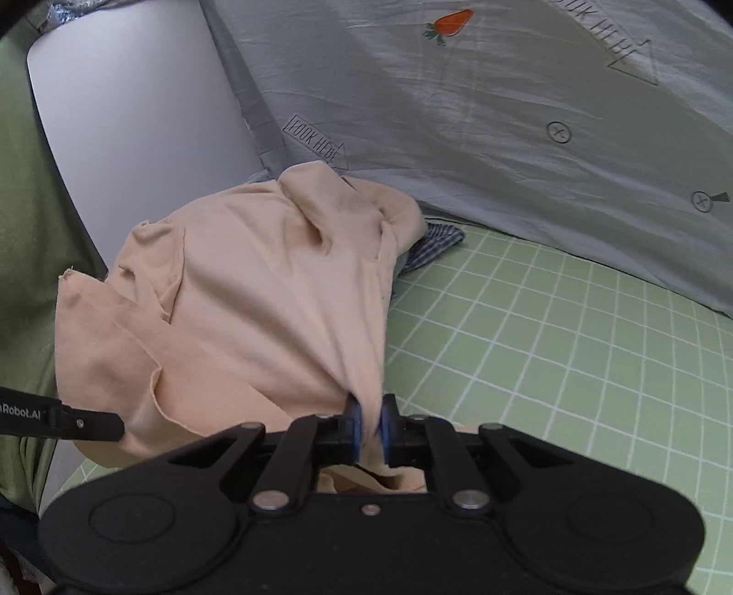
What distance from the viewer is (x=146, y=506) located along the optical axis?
0.045m

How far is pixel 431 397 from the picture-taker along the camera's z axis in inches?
10.53

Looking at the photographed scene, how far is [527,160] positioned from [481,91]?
0.332 feet

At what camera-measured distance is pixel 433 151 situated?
440 mm

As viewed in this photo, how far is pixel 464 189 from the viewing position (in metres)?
0.448

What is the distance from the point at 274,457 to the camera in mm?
70

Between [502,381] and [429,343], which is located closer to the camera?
[502,381]

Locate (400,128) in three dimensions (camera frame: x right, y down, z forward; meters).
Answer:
(0.038, -0.273, 0.447)

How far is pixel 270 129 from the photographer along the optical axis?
1.922 feet

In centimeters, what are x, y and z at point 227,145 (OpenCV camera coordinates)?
(-29.9, -34.6, 58.7)

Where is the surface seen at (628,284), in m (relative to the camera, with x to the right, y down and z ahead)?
(0.305, -0.037, 0.327)

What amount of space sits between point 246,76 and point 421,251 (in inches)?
20.01

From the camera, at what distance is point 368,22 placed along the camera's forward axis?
33.5 cm

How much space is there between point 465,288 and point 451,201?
170 millimetres

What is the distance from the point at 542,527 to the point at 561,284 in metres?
0.361

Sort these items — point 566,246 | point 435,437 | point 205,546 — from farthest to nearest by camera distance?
point 566,246
point 435,437
point 205,546

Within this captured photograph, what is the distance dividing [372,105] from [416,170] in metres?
0.122

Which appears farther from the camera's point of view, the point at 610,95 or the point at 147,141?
the point at 147,141

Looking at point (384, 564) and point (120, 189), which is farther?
point (120, 189)

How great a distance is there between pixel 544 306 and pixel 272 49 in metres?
0.587

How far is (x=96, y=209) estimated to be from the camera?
1.356 ft

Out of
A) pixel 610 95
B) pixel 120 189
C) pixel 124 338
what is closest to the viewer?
pixel 124 338

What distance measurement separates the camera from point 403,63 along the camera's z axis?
0.361 m
